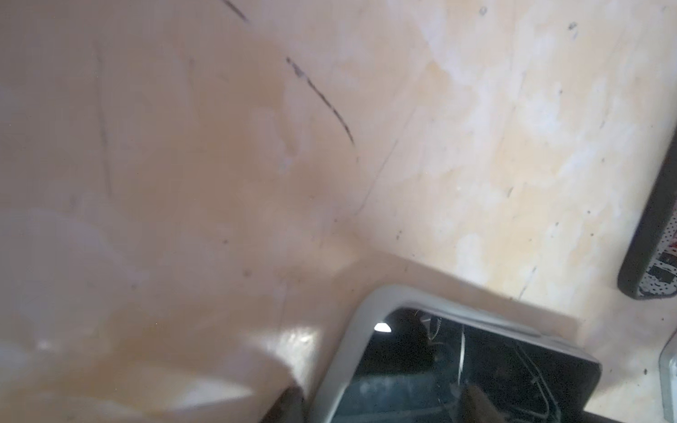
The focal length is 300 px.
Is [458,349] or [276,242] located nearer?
[276,242]

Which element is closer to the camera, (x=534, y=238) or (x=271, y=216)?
(x=271, y=216)

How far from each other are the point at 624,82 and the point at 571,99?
0.034 metres

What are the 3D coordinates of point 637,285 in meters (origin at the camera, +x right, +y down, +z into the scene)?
(0.166, 0.038, 0.146)

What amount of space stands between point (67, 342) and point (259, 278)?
40mm

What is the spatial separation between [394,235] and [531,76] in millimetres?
68

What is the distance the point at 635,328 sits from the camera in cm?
18.0

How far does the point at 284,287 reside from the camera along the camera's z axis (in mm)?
86

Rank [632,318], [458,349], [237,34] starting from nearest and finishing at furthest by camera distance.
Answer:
[237,34] < [458,349] < [632,318]

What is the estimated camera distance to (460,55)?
87 millimetres

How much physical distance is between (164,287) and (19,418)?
3.7 cm

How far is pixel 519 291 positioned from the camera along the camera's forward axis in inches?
4.86

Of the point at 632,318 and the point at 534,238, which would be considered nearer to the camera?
the point at 534,238

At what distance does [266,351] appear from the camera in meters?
0.089

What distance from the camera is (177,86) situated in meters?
0.068

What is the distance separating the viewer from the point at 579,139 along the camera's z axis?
0.370ft

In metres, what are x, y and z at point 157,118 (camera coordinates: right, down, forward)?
(-0.036, -0.017, 0.068)

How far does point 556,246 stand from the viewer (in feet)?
0.409

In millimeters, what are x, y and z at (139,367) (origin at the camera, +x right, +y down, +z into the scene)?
(-47, 35, 79)

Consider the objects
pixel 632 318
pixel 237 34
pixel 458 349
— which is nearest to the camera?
pixel 237 34

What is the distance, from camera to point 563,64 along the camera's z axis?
101 mm

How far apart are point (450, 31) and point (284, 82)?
0.048m

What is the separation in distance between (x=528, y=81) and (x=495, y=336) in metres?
0.088
